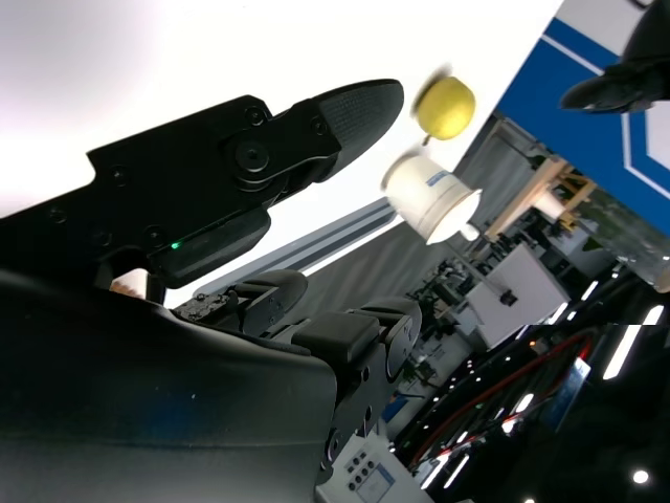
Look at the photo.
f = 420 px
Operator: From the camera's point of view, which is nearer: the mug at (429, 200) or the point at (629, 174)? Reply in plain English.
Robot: Of the two, the mug at (429, 200) and the point at (629, 174), the one nearest the camera is the mug at (429, 200).
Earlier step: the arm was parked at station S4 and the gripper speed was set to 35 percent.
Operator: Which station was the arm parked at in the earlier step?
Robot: The arm was parked at station S4.
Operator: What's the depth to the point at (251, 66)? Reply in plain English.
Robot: The distance between the lens and the point at (251, 66) is 28 centimetres.
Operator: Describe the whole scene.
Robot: The view is tilted, with black robotic gripper parts in front of a bright white tabletop. A piece of fruit and a cup sit near the table's edge. Behind them is a large indoor space with equipment and bright strip lights overhead.
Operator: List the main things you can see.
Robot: Black robot grippers, a round fruit, a white cup, a white table, ceiling lights
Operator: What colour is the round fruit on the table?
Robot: Yellow-green
